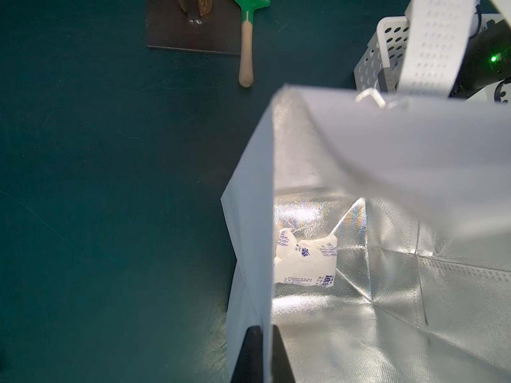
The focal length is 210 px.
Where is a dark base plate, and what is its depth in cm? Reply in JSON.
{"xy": [214, 36], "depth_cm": 32.6}
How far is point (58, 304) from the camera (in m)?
0.272
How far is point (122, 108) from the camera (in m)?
0.302
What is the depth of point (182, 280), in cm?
29.6
